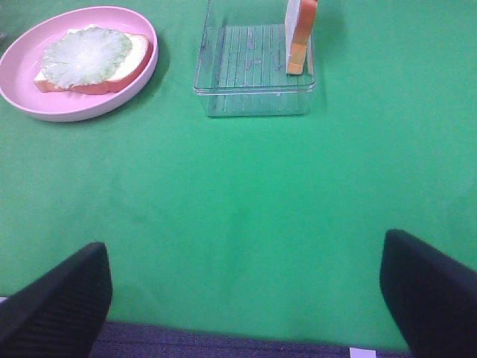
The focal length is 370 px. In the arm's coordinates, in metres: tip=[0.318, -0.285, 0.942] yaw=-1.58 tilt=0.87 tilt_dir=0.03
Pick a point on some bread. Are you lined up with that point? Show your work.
Bread: pixel (300, 33)
Going straight down, the gripper lands at: (244, 328)
Gap right in the image ≈ 0.066 m
Gap up in the image ≈ 0.293 m
Image right, in the arm's axes = (cos(yaw), sin(yaw)) = (cos(-1.58), sin(-1.58)) = (-0.009, -1.000)
Image up, in the arm's axes = (-sin(yaw), cos(yaw)) = (1.000, -0.009)
Move = gap right × image right + gap up × image up = 0.066 × (-0.009, -1.000) + 0.293 × (1.000, -0.009) = (0.292, -0.069) m
Target = tip + move = (0.318, -0.285) + (0.292, -0.069) = (0.610, -0.354) m
Distance to move = √(0.292² + (-0.069)²) = 0.300 m
Lined up (within 0.02 m)? 0.300 ≥ 0.02, so no
